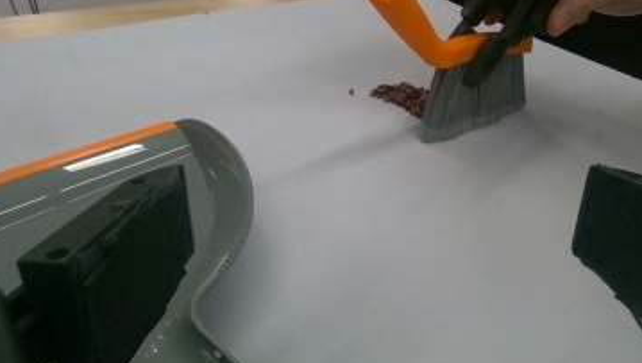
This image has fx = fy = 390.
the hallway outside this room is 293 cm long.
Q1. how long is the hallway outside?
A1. the hallway outside is 293 cm long.

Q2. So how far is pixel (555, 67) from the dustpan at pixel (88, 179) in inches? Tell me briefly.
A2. About 20.4 inches.

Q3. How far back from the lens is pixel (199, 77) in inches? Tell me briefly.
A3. Around 12.9 inches.

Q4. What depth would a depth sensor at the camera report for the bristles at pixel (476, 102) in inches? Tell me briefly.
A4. Maybe 12.8 inches.

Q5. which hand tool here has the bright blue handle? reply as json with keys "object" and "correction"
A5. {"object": "brush", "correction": "the handle is orange, not blue"}

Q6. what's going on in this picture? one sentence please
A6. a grey brush with an orange handle is held next to a small pile of reddish-brown bits on a pale surface, with a grey and orange dustpan on the left.

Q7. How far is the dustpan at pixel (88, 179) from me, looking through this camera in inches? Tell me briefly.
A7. Maybe 8.8 inches.

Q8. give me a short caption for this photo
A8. sweeping up a small reddish-brown pile

